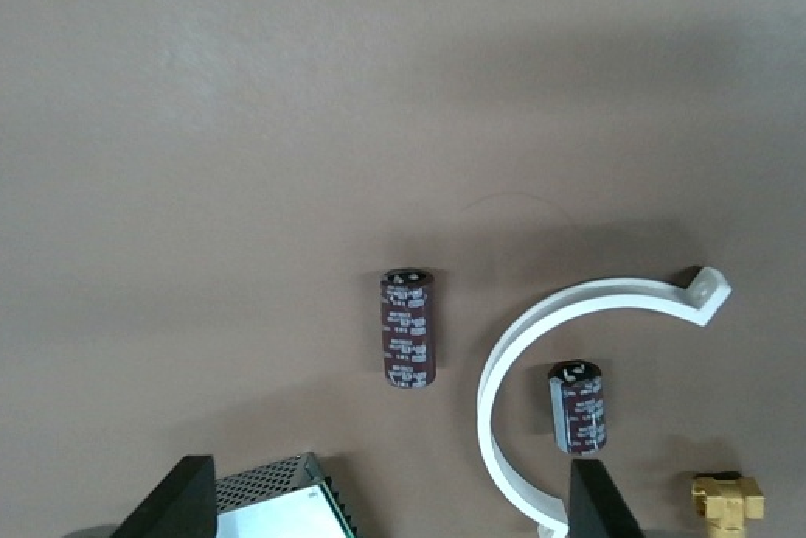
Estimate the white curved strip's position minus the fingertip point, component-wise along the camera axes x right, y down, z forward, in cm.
(15.3, -4.1, 15.8)
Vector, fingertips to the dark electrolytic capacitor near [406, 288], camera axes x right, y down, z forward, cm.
(-0.2, -4.9, 15.2)
